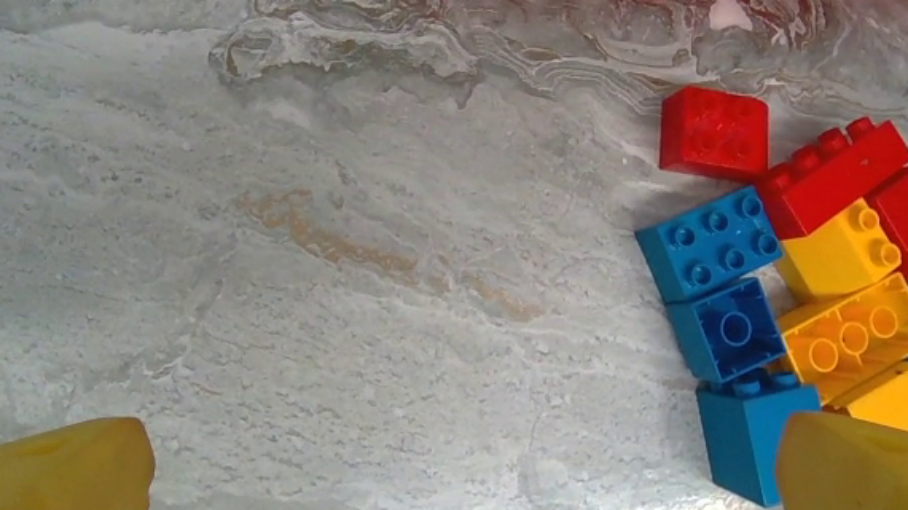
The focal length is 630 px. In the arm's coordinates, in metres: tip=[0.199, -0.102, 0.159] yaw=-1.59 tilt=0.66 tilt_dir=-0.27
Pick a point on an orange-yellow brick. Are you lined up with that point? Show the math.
Orange-yellow brick: at (846, 255)
Going straight down, the gripper lands at: (386, 380)
Gap right in the image ~ 0.180 m
Gap up in the image ~ 0.047 m
Image right, in the arm's axes = (cos(yaw), sin(yaw)) = (cos(-1.59), sin(-1.59)) = (-0.019, -1.000)
Image up, in the arm's axes = (-sin(yaw), cos(yaw)) = (1.000, -0.019)
Move = gap right * image right + gap up * image up = 0.180 * (-0.019, -1.000) + 0.047 * (1.000, -0.019) = (0.044, -0.181) m
Goal = tip + move = (0.199, -0.102) + (0.044, -0.181) = (0.243, -0.283) m
Length of the move = sqrt(0.044**2 + (-0.181)**2) = 0.186 m
Lined up (within 0.02 m)? 0.186 >= 0.02, so no
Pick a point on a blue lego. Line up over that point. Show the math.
Blue lego: at (722, 239)
Going straight down, the gripper lands at: (386, 380)
Gap right in the image ~ 0.130 m
Gap up in the image ~ 0.054 m
Image right, in the arm's axes = (cos(yaw), sin(yaw)) = (cos(-1.59), sin(-1.59)) = (-0.019, -1.000)
Image up, in the arm's axes = (-sin(yaw), cos(yaw)) = (1.000, -0.019)
Move = gap right * image right + gap up * image up = 0.130 * (-0.019, -1.000) + 0.054 * (1.000, -0.019) = (0.052, -0.131) m
Goal = tip + move = (0.199, -0.102) + (0.052, -0.131) = (0.251, -0.233) m
Length of the move = sqrt(0.052**2 + (-0.131)**2) = 0.141 m
Lined up before moving (within 0.02 m)? 0.141 >= 0.02, so no
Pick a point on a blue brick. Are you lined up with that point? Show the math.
Blue brick: at (725, 330)
Going straight down, the gripper lands at: (386, 380)
Gap right in the image ~ 0.133 m
Gap up in the image ~ 0.018 m
Image right, in the arm's axes = (cos(yaw), sin(yaw)) = (cos(-1.59), sin(-1.59)) = (-0.019, -1.000)
Image up, in the arm's axes = (-sin(yaw), cos(yaw)) = (1.000, -0.019)
Move = gap right * image right + gap up * image up = 0.133 * (-0.019, -1.000) + 0.018 * (1.000, -0.019) = (0.015, -0.133) m
Goal = tip + move = (0.199, -0.102) + (0.015, -0.133) = (0.214, -0.235) m
Length of the move = sqrt(0.015**2 + (-0.133)**2) = 0.134 m
Lined up (within 0.02 m)? 0.134 >= 0.02, so no
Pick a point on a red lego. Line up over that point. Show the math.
Red lego: at (716, 131)
Going straight down, the gripper lands at: (386, 380)
Gap right in the image ~ 0.129 m
Gap up in the image ~ 0.097 m
Image right, in the arm's axes = (cos(yaw), sin(yaw)) = (cos(-1.59), sin(-1.59)) = (-0.019, -1.000)
Image up, in the arm's axes = (-sin(yaw), cos(yaw)) = (1.000, -0.019)
Move = gap right * image right + gap up * image up = 0.129 * (-0.019, -1.000) + 0.097 * (1.000, -0.019) = (0.095, -0.131) m
Goal = tip + move = (0.199, -0.102) + (0.095, -0.131) = (0.294, -0.233) m
Length of the move = sqrt(0.095**2 + (-0.131)**2) = 0.162 m
Lined up before moving (within 0.02 m)? 0.162 >= 0.02, so no
